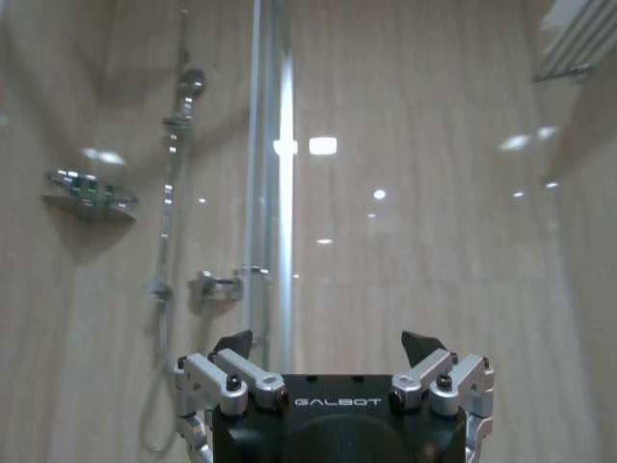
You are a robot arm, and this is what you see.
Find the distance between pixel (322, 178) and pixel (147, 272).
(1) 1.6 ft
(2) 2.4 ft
2
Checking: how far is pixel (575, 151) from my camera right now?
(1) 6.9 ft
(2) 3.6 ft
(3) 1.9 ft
2
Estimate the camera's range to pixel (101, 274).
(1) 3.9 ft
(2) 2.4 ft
1
